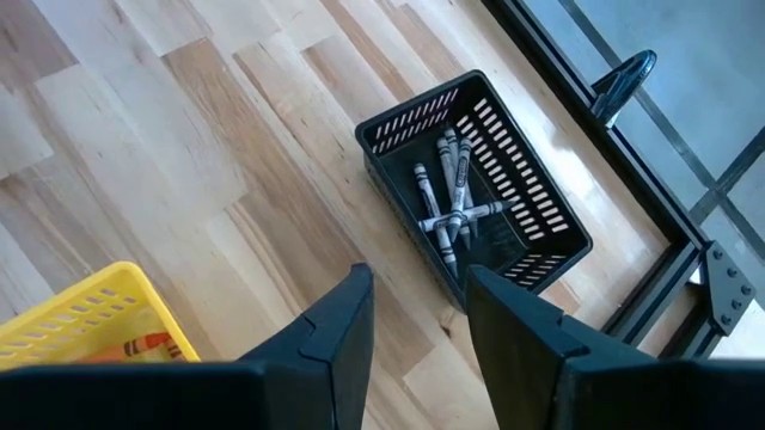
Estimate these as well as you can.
Give the horizontal offset in the image from the fingertips to the yellow tray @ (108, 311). [meters] Roughly is fine. left 0.17 m
Follow the gripper's pointing line: does it get within 0.05 m of the grey crayon @ (421, 173)? yes
In the wrist cam, what up/down offset separates the end effector's pointing axis from the yellow tray, in meters? Roughly is fine. down 0.07 m
What is the depth gap between the gripper fingertips and the yellow tray, along the approach direction only, in meters? Roughly is fine. approximately 0.08 m
